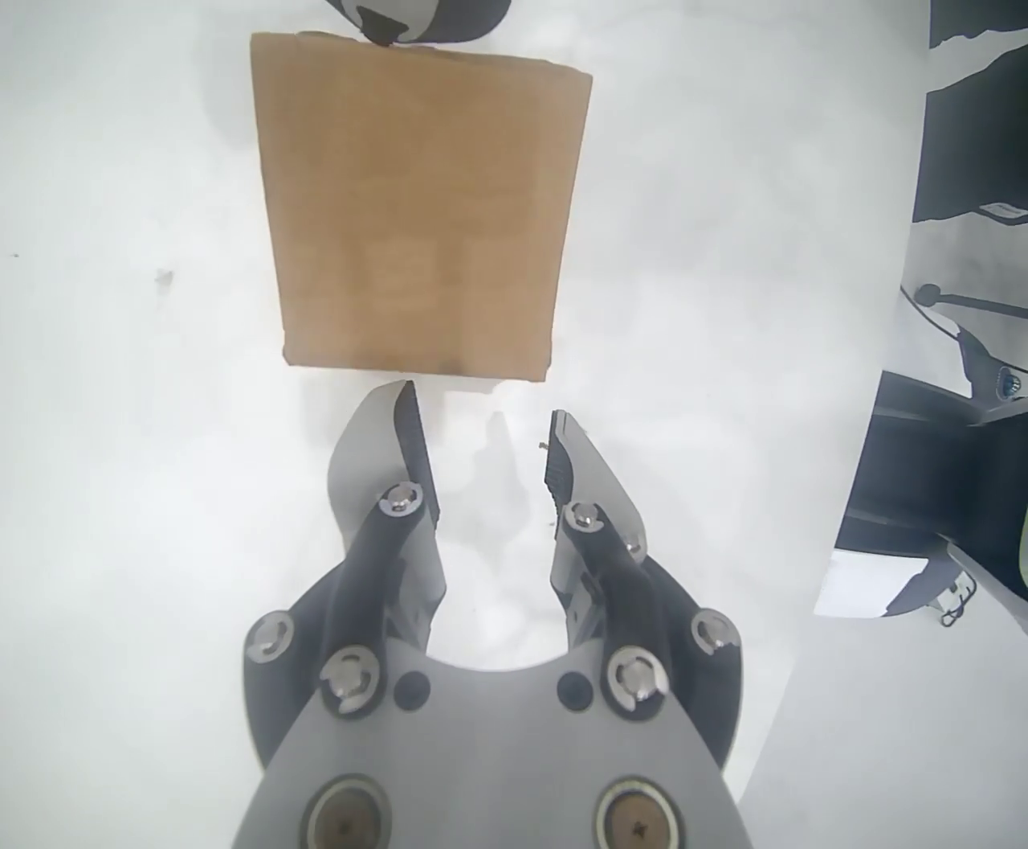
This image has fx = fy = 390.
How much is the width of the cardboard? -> 84 mm
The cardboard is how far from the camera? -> 100 mm
